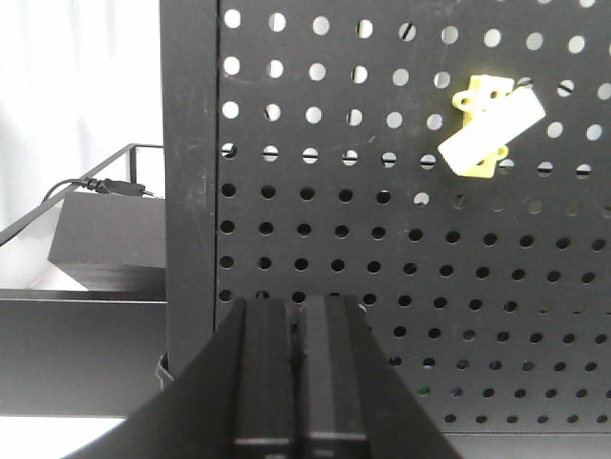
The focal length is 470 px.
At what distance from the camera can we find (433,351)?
0.22 meters

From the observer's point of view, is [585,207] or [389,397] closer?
[389,397]

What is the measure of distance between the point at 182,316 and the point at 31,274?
0.655 ft

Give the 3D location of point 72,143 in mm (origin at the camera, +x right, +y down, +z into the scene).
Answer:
(-423, -124, 900)

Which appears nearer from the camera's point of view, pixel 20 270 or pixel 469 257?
pixel 469 257

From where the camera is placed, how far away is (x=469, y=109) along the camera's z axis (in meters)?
0.18

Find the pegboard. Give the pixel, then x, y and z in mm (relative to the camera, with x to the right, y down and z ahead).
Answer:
(382, 238), at (37, 12, 197)

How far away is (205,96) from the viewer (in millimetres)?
175

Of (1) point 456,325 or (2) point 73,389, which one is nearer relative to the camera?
(1) point 456,325

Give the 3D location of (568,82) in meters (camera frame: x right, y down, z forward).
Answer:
(0.105, -0.048, 0.181)

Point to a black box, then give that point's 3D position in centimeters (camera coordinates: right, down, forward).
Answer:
(106,234), at (-9.9, 1.4, 24.9)

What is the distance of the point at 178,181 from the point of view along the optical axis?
18.5 centimetres

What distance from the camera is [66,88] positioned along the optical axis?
2.851 feet

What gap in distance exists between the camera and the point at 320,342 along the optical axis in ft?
0.30

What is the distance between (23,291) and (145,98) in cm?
71.7

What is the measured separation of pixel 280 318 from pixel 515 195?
13.5 centimetres

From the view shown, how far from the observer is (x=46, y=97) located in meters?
0.87

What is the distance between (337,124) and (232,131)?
0.133 feet

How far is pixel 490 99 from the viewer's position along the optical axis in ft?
0.57
